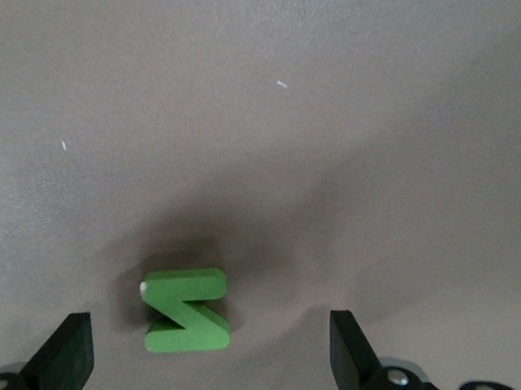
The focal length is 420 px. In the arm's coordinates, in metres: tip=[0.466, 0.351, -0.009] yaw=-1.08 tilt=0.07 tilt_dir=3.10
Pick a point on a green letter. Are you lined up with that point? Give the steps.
Green letter: at (184, 311)
Going straight down, the gripper lands at: (211, 319)
Gap right in the image ≈ -0.009 m
Gap up in the image ≈ 0.011 m
Image right, in the arm's axes = (cos(yaw), sin(yaw)) = (cos(-1.08), sin(-1.08)) = (0.471, -0.882)
Image up, in the arm's axes = (-sin(yaw), cos(yaw)) = (0.882, 0.471)
Move = gap right * image right + gap up * image up = -0.009 * (0.471, -0.882) + 0.011 * (0.882, 0.471) = (0.005, 0.013) m
Target = tip + move = (0.466, 0.351) + (0.005, 0.013) = (0.471, 0.364) m
Distance to move = sqrt(0.005^2 + 0.013^2) = 0.014 m
Lined up (within 0.02 m)? 0.014 < 0.02, so yes
